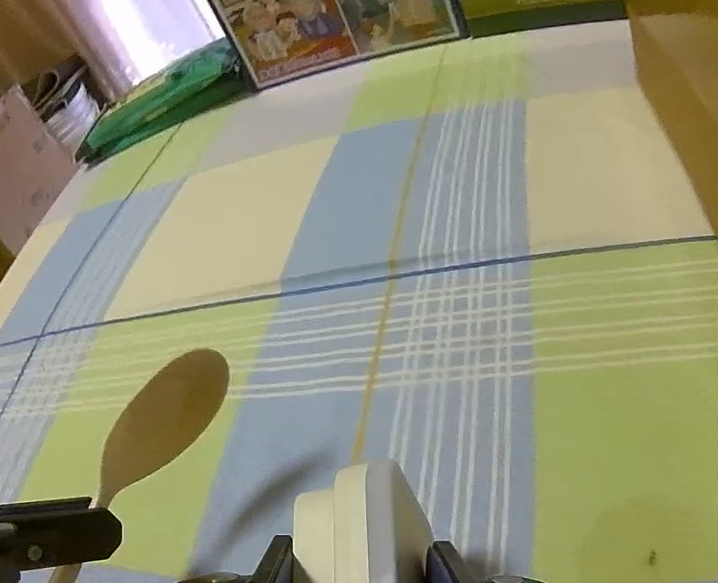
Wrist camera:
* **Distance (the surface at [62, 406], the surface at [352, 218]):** 222 millimeters
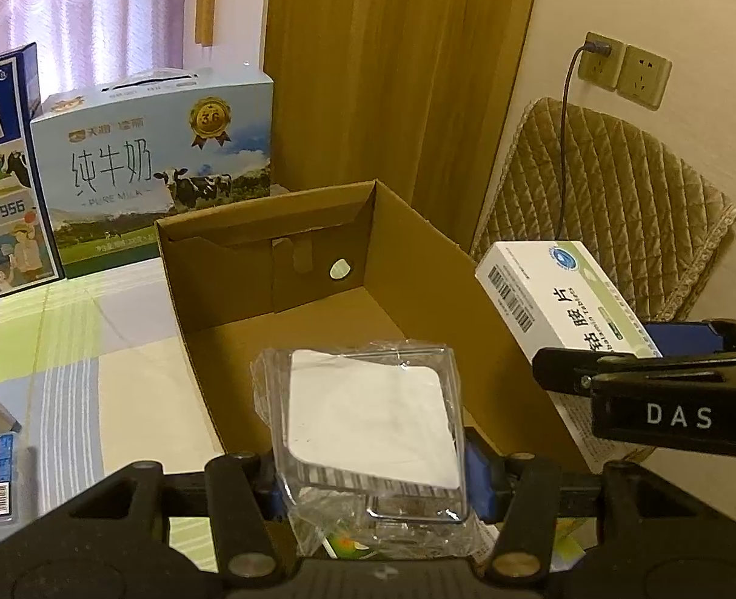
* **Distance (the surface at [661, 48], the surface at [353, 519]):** 754 millimeters
